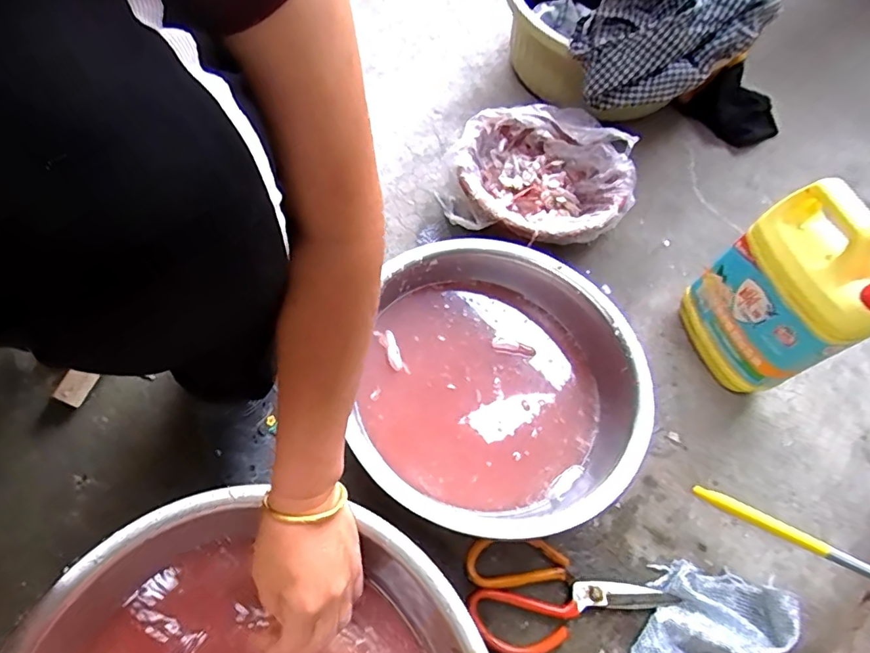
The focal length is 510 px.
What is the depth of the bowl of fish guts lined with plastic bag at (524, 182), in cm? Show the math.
Edge pixels: (434, 195), (633, 194)
Physical span ≈ 27.4 cm
Span in pixels = √((633 - 434)² + (195 - 194)²) = 199 px
Distance = focal length × physical span / span in pixels = 510 × 27.4 / 199 = 70.2 cm
